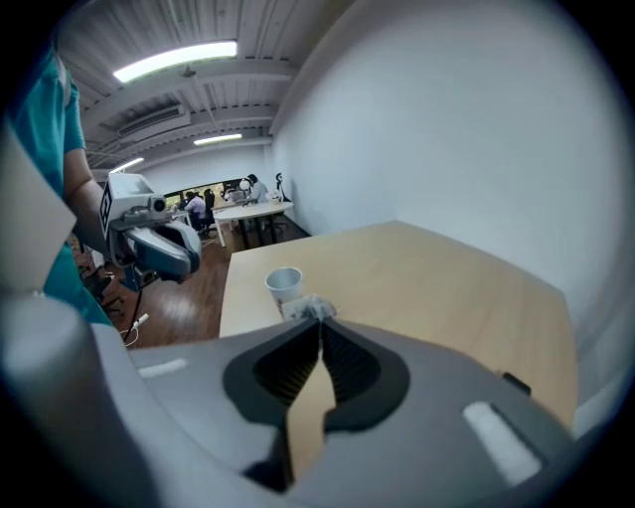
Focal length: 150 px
- depth to the surface at (184, 286): 1.57 meters.
- the surface at (264, 113) range from camera: 2.66 meters.
- range to the surface at (271, 233): 2.05 meters.
- depth difference (the surface at (271, 135) farther than the surface at (450, 230)): 3.19 meters.
